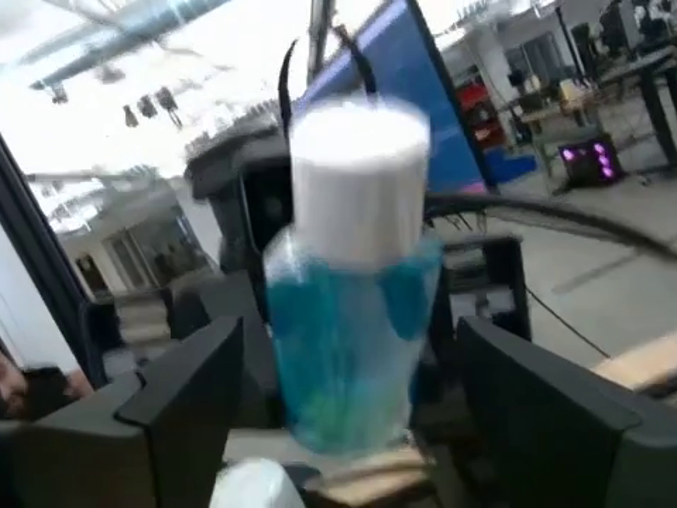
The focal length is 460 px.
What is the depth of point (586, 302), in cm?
262.4
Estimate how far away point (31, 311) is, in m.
3.58
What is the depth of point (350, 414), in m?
0.10
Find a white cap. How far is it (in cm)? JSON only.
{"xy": [360, 140], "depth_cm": 7.1}
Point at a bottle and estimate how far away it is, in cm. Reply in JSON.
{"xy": [351, 260], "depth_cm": 7.7}
